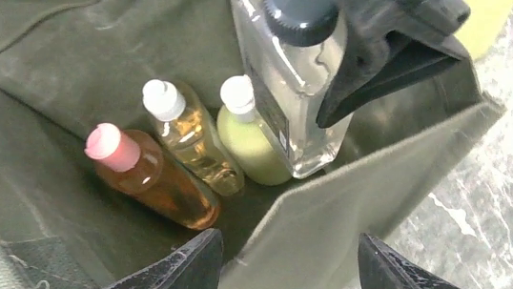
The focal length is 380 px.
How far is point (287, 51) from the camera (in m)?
0.18
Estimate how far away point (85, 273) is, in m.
0.20
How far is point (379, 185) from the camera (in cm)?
21.0
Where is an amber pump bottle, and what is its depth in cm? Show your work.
Pixel: (132, 162)
Endpoints: (134, 197), (169, 158)
Size in pixels = √((169 - 134)² + (197 - 158)²) = 52 px
True size ≈ 4.6 cm
Depth = focal length × true size / size in pixels = 380 × 4.6 / 52 = 33.6 cm
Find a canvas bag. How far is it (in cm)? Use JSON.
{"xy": [78, 38], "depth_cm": 26.9}
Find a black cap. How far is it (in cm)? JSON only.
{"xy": [300, 11], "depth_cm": 16.2}
